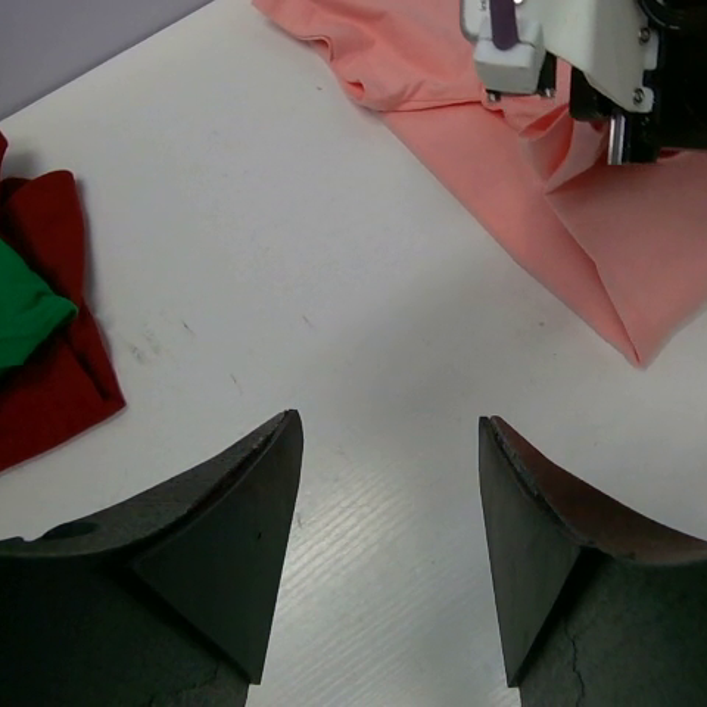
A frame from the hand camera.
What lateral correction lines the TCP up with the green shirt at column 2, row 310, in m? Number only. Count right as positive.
-0.254
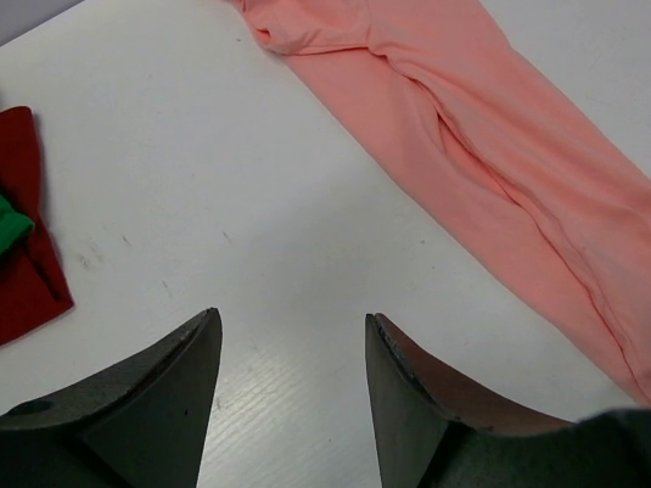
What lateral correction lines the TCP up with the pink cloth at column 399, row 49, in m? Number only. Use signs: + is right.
0.085
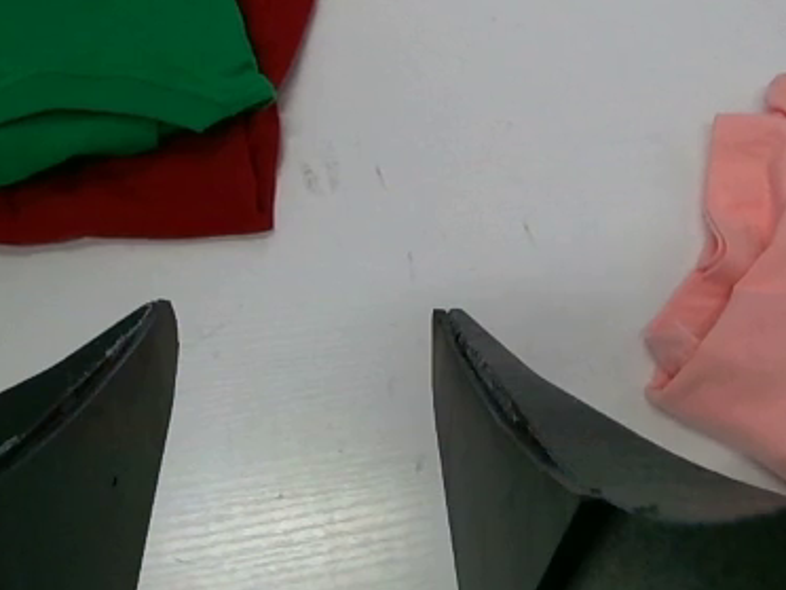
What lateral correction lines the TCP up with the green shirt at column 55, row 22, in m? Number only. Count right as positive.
-0.149
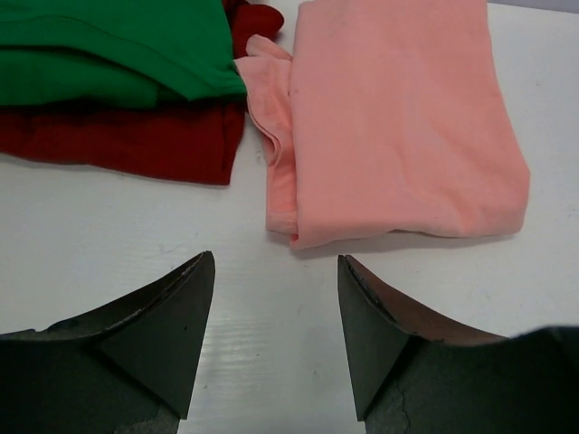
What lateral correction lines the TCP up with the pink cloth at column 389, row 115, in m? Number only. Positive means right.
0.082
